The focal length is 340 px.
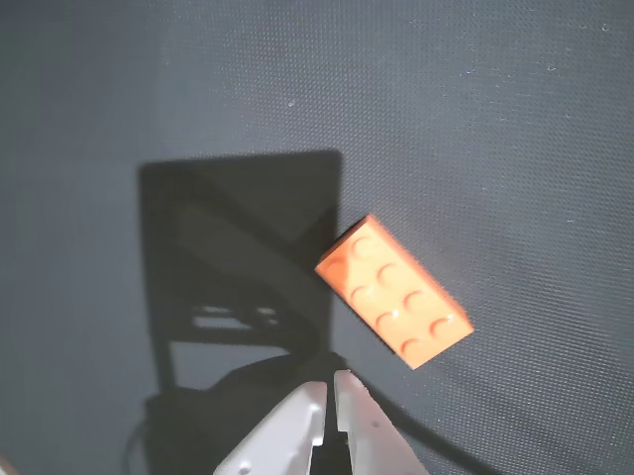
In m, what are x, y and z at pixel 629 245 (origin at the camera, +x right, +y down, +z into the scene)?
(0.072, -0.003, 0.072)

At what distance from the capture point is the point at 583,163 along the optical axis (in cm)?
7.1

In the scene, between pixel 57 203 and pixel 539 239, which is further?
pixel 57 203

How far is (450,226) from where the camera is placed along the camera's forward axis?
0.267ft

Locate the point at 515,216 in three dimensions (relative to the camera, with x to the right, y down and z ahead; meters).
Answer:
(0.051, -0.010, 0.077)

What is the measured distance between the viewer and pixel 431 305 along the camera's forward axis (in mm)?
76

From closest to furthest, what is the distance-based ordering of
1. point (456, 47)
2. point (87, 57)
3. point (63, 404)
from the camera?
1. point (456, 47)
2. point (87, 57)
3. point (63, 404)

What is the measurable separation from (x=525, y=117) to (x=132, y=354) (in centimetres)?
12.9

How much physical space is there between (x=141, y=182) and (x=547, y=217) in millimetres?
105

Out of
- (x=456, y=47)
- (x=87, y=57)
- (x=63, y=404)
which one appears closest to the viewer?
(x=456, y=47)

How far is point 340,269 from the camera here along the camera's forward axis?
0.078 meters

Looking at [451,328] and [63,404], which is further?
[63,404]

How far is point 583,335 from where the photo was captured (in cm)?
7.8

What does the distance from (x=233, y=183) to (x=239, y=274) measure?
26 mm

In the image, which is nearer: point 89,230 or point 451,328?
point 451,328

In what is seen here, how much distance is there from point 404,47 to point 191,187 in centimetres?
6.3

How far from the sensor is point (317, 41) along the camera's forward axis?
81mm

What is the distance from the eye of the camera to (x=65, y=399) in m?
0.131

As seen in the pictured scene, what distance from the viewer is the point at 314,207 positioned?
8.9 cm

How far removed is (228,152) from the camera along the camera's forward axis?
9.3 centimetres

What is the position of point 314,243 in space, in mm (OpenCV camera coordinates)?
(7, -4, 91)

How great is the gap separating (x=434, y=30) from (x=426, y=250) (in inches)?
1.90

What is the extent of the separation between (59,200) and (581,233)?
14.4cm
